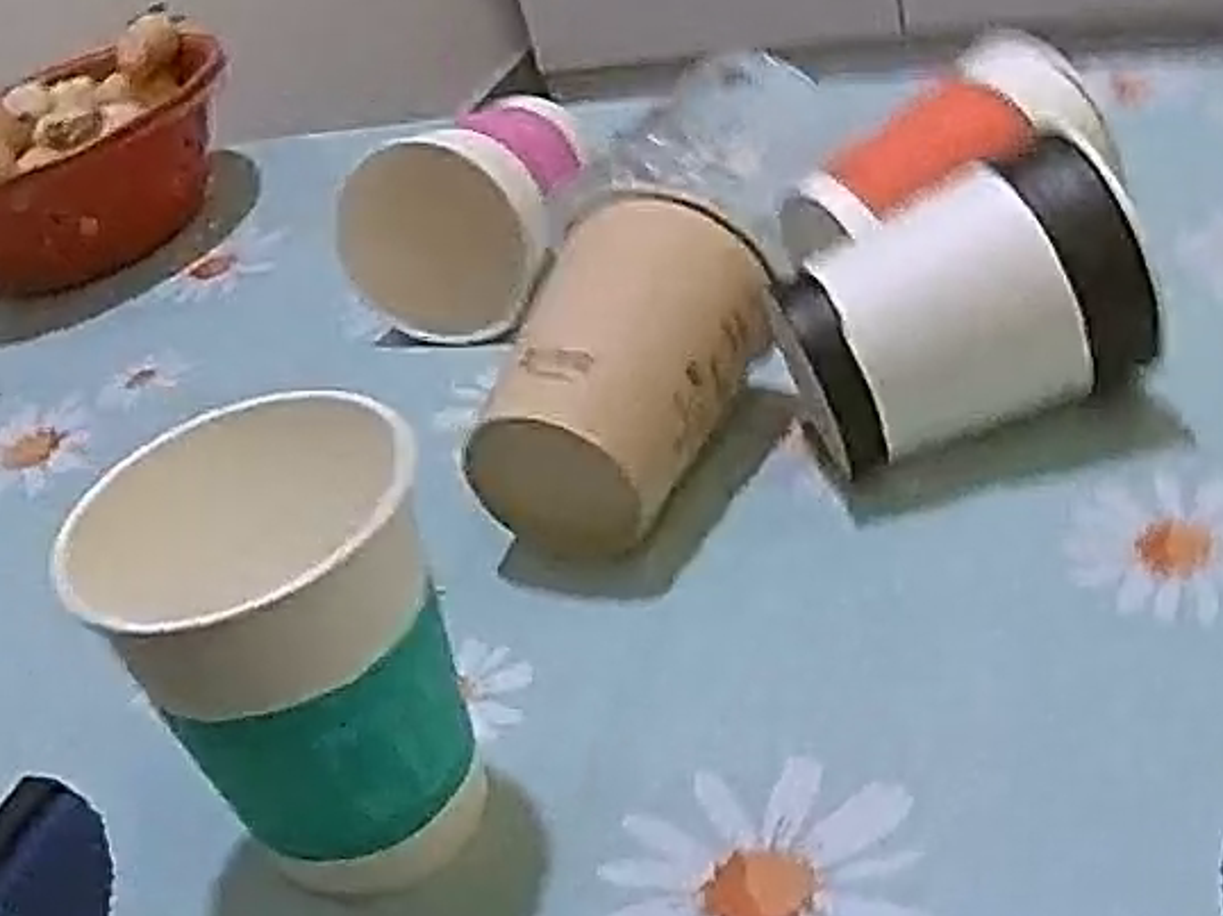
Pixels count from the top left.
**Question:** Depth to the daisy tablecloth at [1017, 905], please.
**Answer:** About 25.1 centimeters.

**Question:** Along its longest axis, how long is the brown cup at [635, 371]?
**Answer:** Somewhere around 10.5 centimeters.

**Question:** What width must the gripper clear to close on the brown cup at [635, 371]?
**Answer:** 5.8 centimeters

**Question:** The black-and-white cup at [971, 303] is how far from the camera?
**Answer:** I'd say 34.3 centimeters.

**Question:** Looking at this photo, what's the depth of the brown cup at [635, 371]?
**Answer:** I'd estimate 35.2 centimeters.

